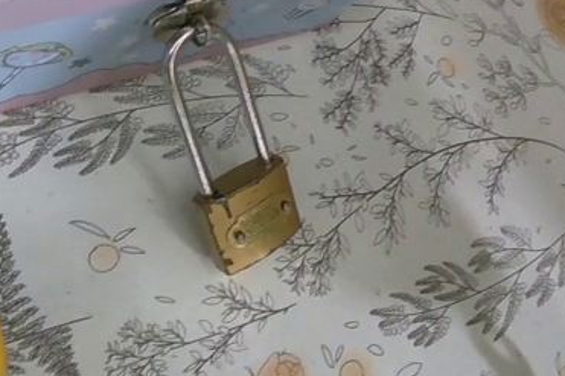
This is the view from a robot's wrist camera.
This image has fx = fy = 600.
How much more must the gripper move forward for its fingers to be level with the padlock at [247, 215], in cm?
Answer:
7.3
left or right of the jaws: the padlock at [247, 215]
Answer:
left
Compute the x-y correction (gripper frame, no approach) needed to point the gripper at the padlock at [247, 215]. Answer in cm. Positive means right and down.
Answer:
[-1.4, 3.0]
